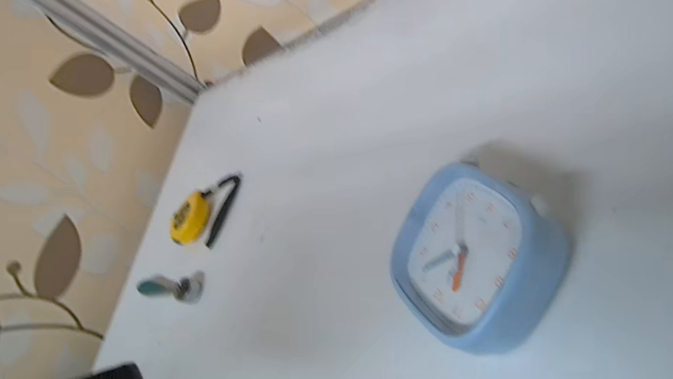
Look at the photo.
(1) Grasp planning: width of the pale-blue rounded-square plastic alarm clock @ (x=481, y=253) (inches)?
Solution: 3.8
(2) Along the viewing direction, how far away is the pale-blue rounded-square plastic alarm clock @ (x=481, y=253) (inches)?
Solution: 11.2
